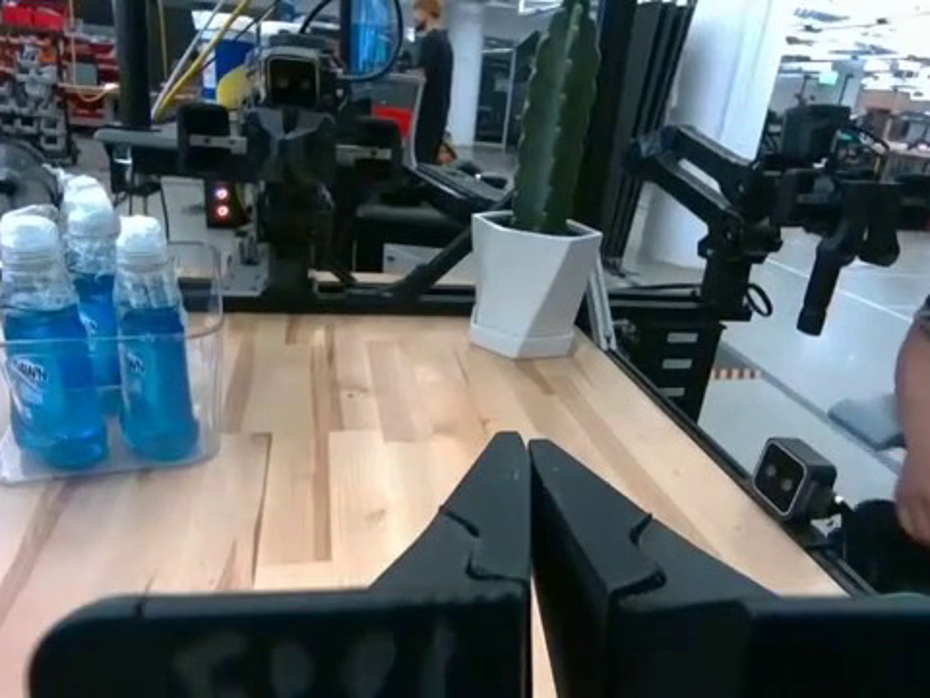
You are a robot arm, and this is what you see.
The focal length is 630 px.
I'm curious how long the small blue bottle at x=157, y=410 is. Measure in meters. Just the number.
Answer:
0.162
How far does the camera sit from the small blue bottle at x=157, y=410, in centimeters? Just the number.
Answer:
41.6
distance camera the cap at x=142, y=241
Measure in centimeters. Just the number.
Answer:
39.7
